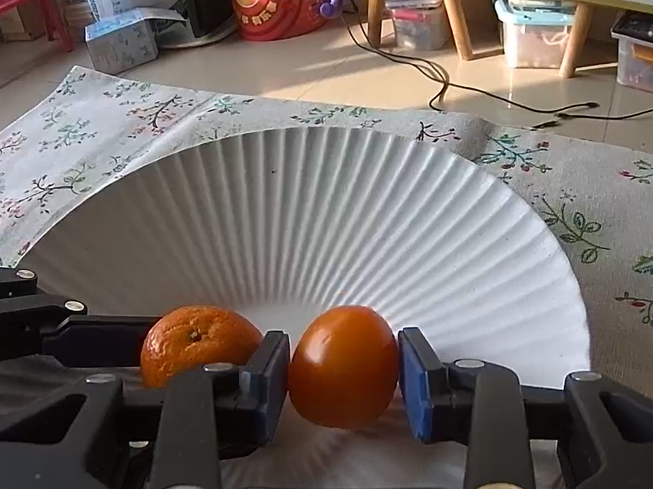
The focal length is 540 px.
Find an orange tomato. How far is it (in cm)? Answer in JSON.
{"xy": [343, 367], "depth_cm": 12.4}
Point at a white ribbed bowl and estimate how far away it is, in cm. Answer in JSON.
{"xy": [275, 225], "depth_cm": 21.9}
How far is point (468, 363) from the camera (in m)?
0.10
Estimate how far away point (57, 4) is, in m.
1.58
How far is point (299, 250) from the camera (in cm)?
21.3
